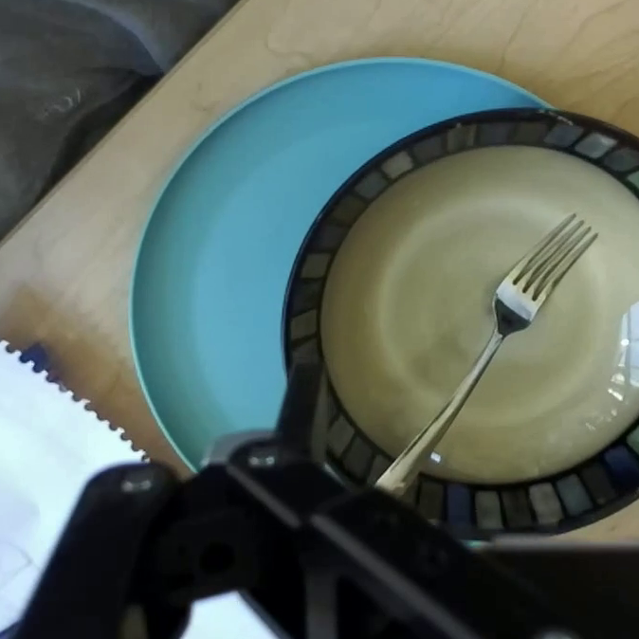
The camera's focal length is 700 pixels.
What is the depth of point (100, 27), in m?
0.30
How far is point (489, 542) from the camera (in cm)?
32.5
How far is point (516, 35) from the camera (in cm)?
32.4
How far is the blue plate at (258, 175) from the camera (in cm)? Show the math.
True size ≈ 21.2 cm
Edges: (143, 390), (424, 60)
Size in pixels = √((424 − 143)² + (390 − 60)²) = 433 px
Distance from the camera = focal length × true size / size in pixels = 700 × 21.2 / 433 = 34.3 cm
